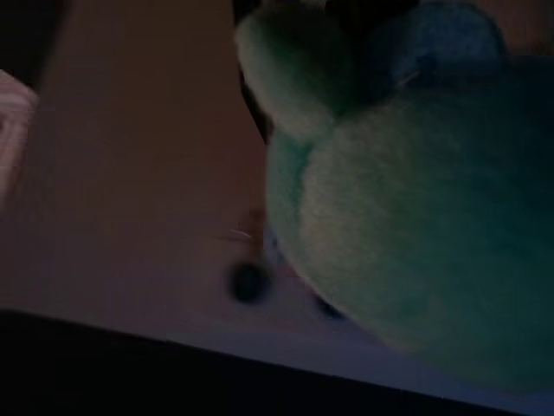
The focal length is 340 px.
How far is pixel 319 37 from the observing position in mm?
65

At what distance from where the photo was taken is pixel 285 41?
6.3cm

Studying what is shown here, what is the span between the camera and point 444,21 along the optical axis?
68mm

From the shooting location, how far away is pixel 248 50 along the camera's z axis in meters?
0.067

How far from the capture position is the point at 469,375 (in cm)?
7.0

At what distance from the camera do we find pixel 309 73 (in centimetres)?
6.3

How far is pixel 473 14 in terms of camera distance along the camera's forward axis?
0.220 ft
